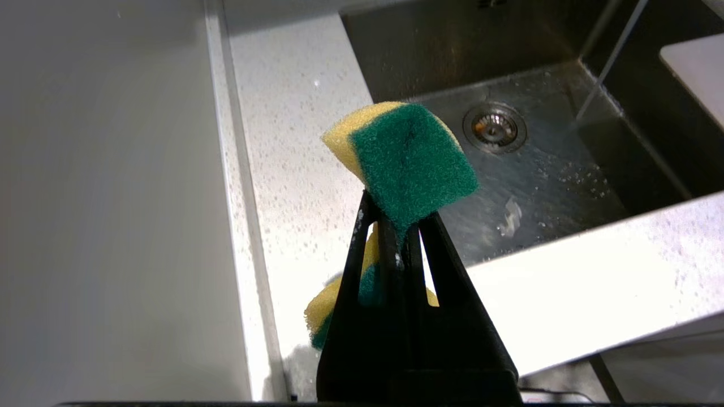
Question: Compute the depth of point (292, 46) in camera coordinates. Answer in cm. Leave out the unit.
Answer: 50.0

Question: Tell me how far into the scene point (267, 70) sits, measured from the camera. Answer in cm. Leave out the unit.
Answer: 47.9

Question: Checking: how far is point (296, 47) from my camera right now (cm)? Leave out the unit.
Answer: 49.9

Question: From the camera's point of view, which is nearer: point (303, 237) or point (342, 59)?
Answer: point (303, 237)

